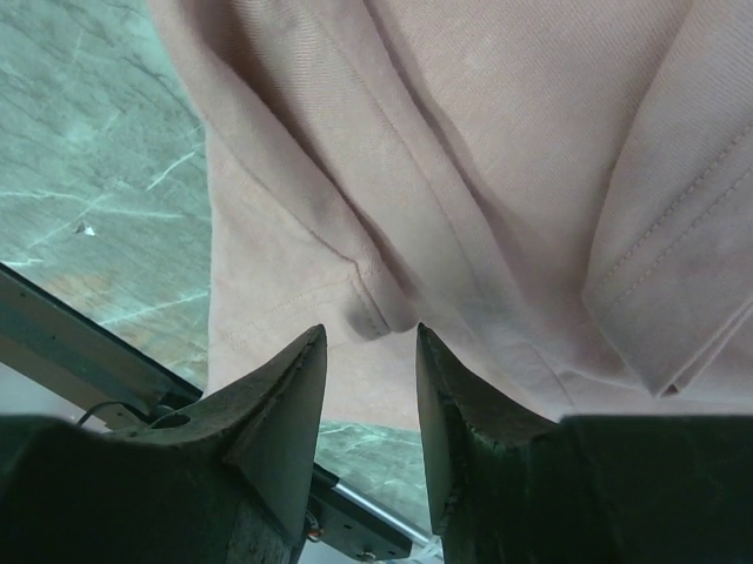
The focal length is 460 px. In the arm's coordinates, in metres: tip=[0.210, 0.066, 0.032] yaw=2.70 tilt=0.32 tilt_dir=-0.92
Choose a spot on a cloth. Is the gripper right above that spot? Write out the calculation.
Cloth: at (513, 175)
Going straight down, the gripper lands at: (379, 313)
Gap right in the image ≈ 0.035 m
Gap up in the image ≈ 0.051 m
Image right, in the arm's axes = (cos(yaw), sin(yaw)) = (cos(2.70), sin(2.70)) = (-0.904, 0.427)
Image up, in the arm's axes = (-sin(yaw), cos(yaw)) = (-0.427, -0.904)
Move = gap right × image right + gap up × image up = 0.035 × (-0.904, 0.427) + 0.051 × (-0.427, -0.904) = (-0.053, -0.031) m
Target = tip + move = (0.210, 0.066) + (-0.053, -0.031) = (0.157, 0.035) m
Distance to move = √((-0.053)² + (-0.031)²) = 0.061 m
Lined up (within 0.02 m)? 0.061 ≥ 0.02, so no
